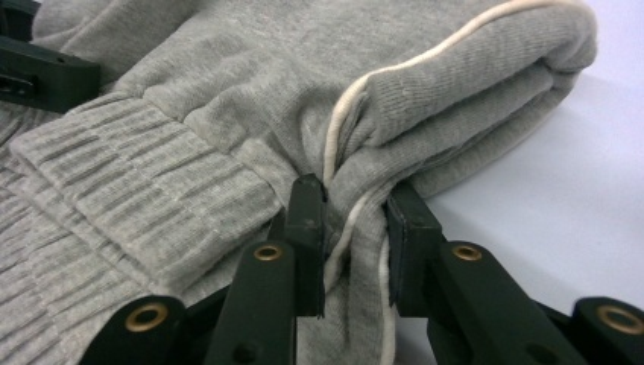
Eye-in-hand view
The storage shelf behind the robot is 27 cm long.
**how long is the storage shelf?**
The storage shelf is 27 cm long.

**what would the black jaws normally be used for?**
gripping and holding things

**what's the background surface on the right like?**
It's a plain, smooth white surface.

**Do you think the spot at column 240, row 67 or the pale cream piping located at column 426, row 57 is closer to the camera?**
pale cream piping located at column 426, row 57

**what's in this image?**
Black gripper jaws are closed on a bunched grey knit garment with ribbed edges and cream piping, over a white surface.

